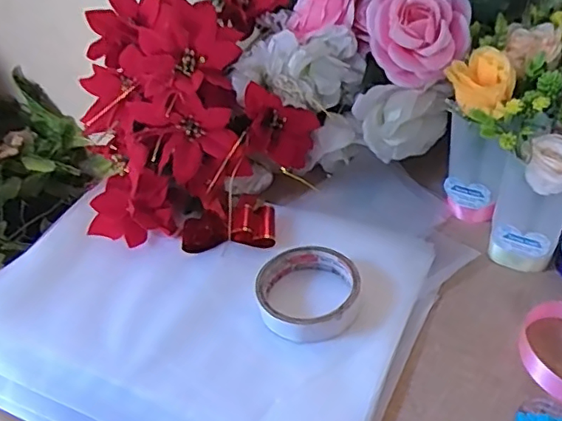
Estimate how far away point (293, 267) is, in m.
0.46
